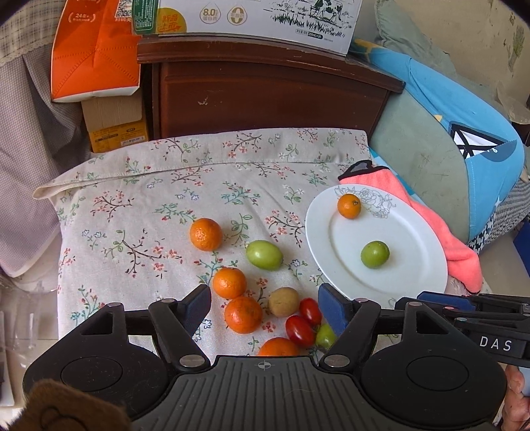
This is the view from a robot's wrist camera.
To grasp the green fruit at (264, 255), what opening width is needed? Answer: Approximately 3.6 cm
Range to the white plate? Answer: Approximately 26.8 cm
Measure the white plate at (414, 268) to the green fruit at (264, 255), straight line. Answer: Approximately 19.4 cm
